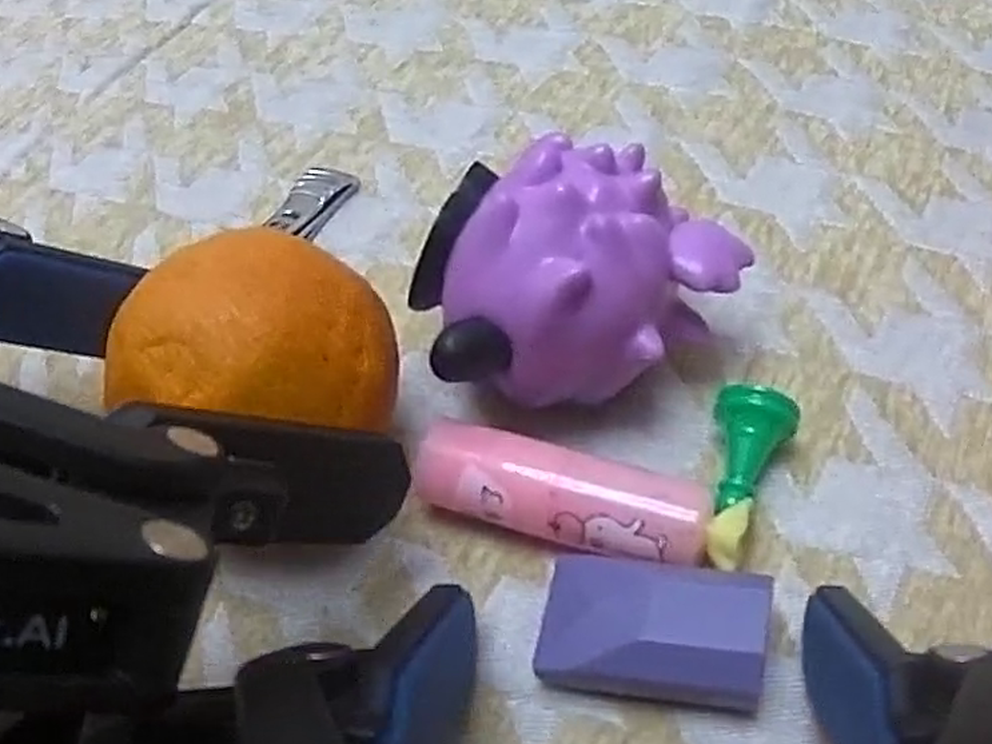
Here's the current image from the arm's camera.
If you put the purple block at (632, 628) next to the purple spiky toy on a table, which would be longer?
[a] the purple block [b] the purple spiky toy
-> b
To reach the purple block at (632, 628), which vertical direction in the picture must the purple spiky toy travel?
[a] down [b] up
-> a
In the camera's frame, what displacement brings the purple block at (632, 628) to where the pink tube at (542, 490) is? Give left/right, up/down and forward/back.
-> 1.6 centimeters to the left, then 2.0 centimeters up, then 1.8 centimeters forward
